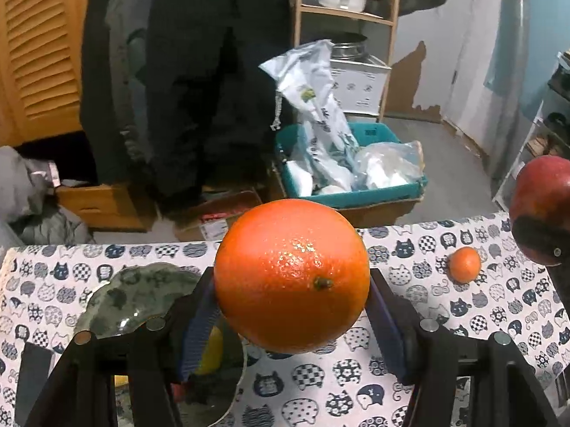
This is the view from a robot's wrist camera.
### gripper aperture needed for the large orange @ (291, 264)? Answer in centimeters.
around 6.2 cm

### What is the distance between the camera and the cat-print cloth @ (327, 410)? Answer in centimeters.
around 23.8 cm

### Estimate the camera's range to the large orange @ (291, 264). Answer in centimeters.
around 9.2 cm

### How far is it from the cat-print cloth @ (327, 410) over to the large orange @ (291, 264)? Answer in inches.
around 10.5 in

